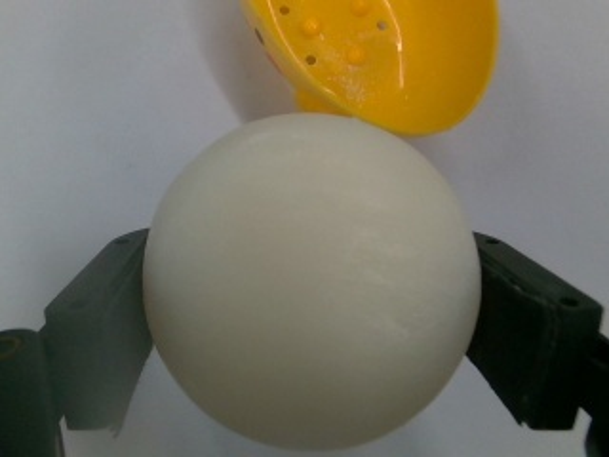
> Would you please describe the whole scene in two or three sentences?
A large, off-white round object fills the middle of the view, with a dark gripper finger on either side of it. Above it is a shiny yellow dish-like item with small holes and raised bumps, partly cut off by the top edge. The background is a plain, pale surface.
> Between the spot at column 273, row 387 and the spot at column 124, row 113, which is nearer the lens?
It looks like the spot at column 273, row 387 is nearer.
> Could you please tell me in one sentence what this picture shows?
A smooth, off-white round object sits between two dark gripper fingers, with a yellow dish-like item just behind it on a pale surface.
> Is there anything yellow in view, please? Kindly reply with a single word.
Yes
